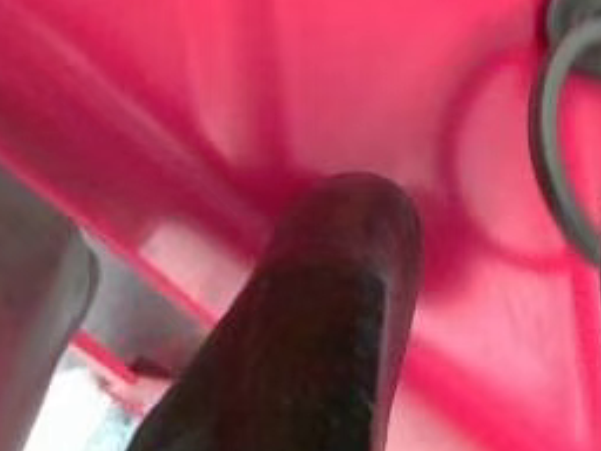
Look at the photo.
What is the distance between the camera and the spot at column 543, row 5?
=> approx. 4.6 inches
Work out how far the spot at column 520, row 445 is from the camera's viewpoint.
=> approx. 4.6 inches
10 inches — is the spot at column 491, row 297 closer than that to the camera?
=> yes
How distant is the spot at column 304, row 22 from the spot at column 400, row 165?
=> approx. 0.8 inches
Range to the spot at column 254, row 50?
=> approx. 4.0 inches
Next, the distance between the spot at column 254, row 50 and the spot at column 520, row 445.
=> approx. 2.3 inches
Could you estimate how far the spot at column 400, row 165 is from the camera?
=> approx. 4.4 inches
